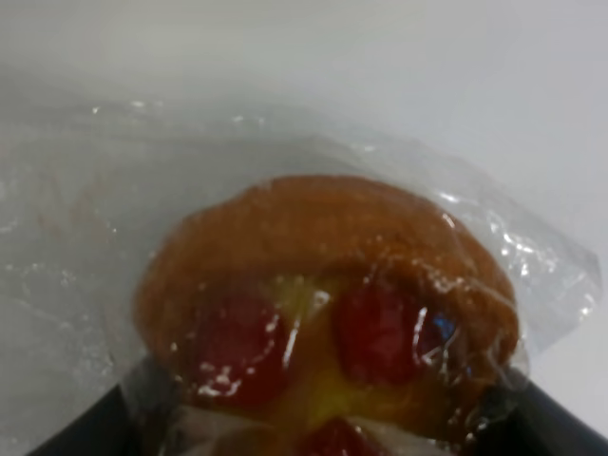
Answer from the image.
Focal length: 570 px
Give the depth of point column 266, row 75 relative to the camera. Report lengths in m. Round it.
about 0.14m

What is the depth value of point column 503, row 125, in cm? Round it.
about 15cm

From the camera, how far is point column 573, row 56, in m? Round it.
about 0.15m

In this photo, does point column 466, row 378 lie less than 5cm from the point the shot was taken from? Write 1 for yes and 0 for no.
0

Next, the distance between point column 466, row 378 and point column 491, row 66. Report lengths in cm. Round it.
about 9cm

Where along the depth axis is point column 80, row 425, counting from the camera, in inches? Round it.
about 3in

